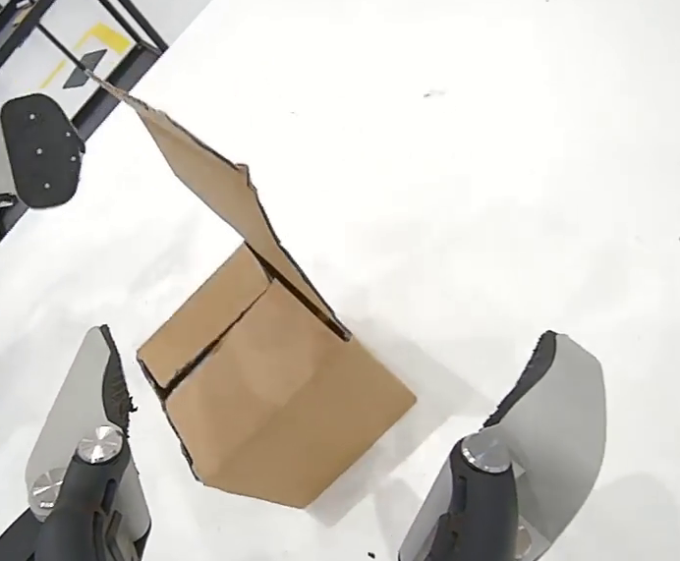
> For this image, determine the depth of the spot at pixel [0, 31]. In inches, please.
~45.4 inches
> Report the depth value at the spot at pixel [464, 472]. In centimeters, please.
~7.9 centimeters
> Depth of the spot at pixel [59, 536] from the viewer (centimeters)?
~6.6 centimeters
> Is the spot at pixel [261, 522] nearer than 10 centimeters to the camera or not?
no
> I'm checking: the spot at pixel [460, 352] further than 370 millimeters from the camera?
no
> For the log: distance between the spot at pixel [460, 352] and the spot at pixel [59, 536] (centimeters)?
~19.3 centimeters
